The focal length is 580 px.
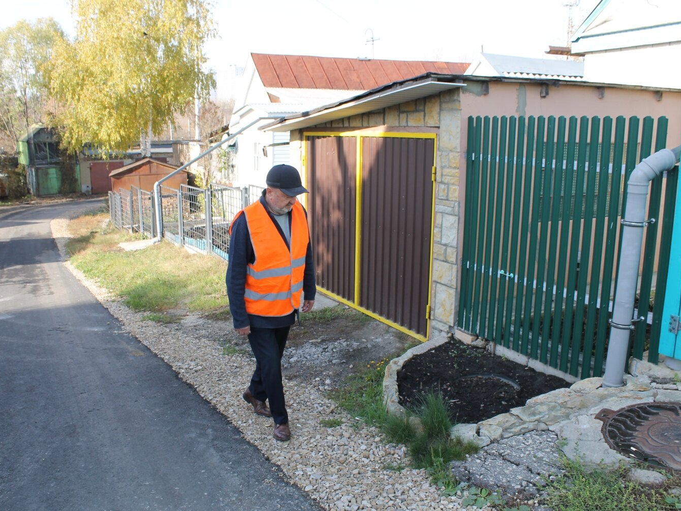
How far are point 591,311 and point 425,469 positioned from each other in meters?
1.75

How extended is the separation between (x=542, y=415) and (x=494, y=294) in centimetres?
163

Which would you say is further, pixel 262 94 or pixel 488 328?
pixel 262 94

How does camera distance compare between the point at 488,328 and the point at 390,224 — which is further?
the point at 390,224

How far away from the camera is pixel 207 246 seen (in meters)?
11.9

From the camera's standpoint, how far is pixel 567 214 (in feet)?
15.0

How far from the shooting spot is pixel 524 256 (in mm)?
4967

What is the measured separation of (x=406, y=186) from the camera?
20.4 feet

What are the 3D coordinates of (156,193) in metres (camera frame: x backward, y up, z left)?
(-14.18, 1.52, 4.51)

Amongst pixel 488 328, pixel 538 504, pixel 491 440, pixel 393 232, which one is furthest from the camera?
pixel 393 232

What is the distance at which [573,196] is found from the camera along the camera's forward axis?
16.4 ft

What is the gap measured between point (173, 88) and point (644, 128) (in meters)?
22.1

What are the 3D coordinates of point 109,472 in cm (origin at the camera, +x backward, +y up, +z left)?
(-391, -147, 157)

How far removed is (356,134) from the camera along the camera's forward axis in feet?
23.0

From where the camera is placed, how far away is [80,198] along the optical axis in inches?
1324

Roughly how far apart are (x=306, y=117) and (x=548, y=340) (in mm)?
4153

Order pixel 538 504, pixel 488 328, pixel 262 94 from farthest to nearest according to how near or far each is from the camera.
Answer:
pixel 262 94 > pixel 488 328 > pixel 538 504

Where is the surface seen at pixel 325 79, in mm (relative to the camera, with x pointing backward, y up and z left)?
(-20775, 6265, 531)

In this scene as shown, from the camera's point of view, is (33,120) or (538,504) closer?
(538,504)

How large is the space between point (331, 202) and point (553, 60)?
17.5ft

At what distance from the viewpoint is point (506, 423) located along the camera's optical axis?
3789 millimetres

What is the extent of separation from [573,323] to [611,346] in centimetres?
78

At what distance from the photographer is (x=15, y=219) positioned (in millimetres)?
24993
